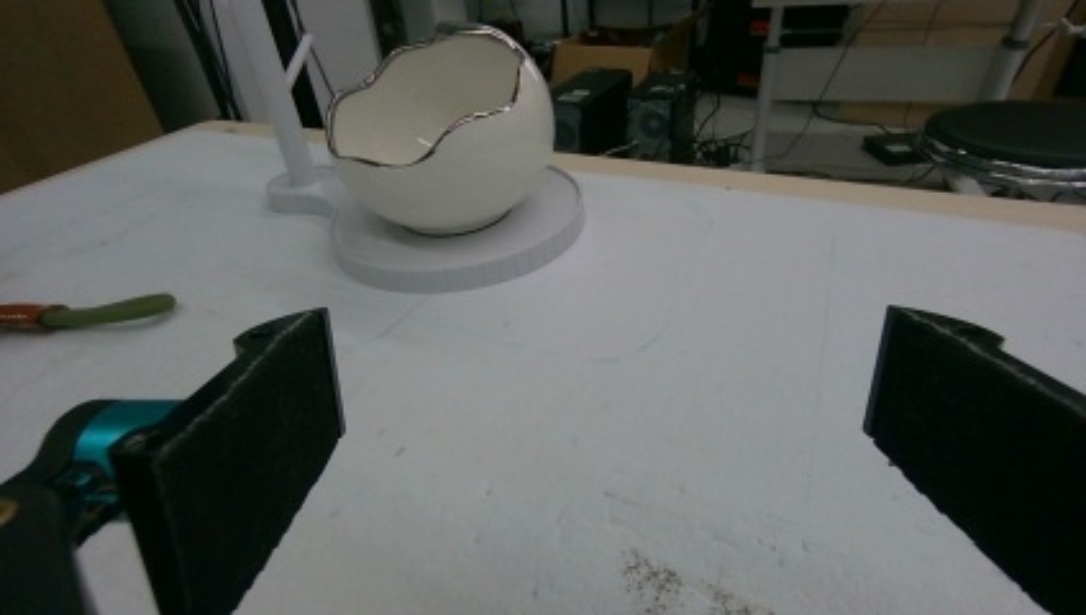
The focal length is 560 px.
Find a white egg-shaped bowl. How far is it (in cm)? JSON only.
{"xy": [436, 160], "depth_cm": 28.1}
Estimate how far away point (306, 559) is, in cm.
18.8
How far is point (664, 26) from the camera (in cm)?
263.0
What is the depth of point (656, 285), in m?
0.301
